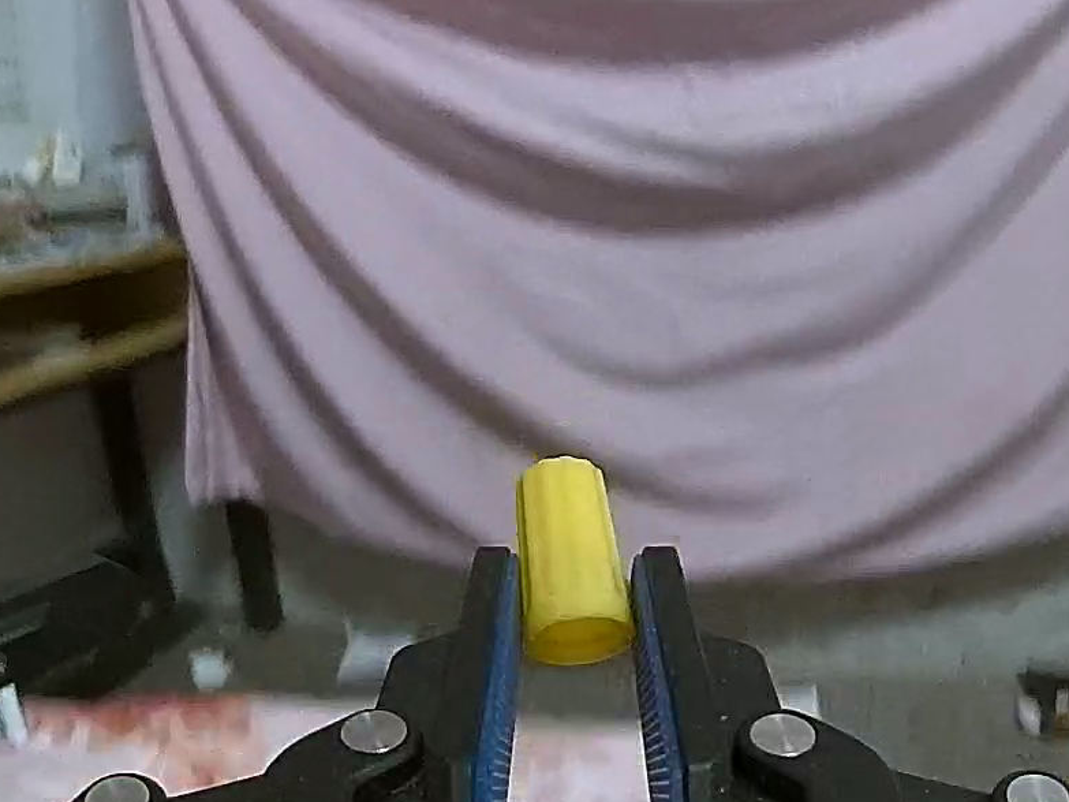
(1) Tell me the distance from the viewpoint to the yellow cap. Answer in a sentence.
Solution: The depth is 11.4 centimeters.
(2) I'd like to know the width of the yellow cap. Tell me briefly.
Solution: Something like 1.4 centimeters.
